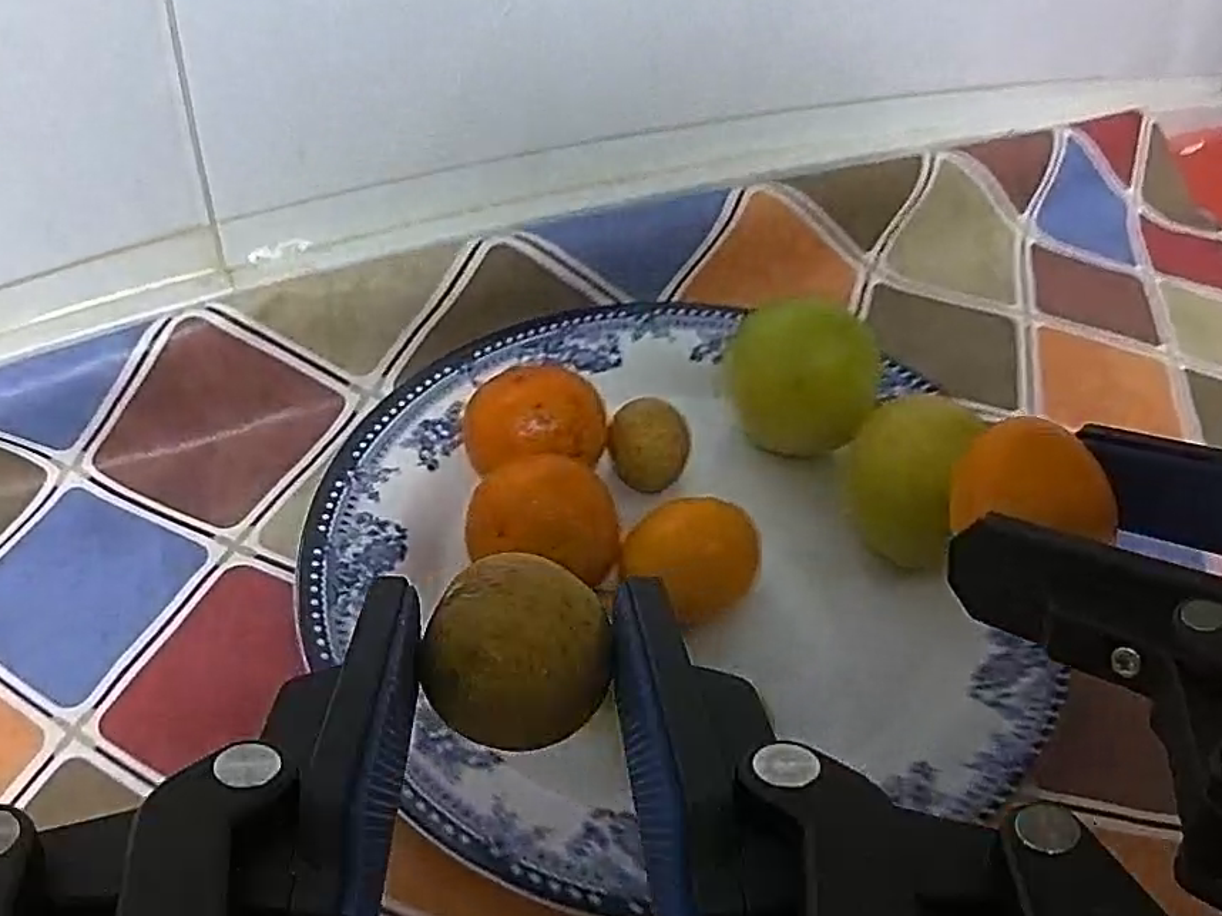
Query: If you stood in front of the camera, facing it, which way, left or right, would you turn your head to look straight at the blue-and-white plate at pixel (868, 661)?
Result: left
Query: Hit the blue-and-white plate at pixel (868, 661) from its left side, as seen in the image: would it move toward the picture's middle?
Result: no
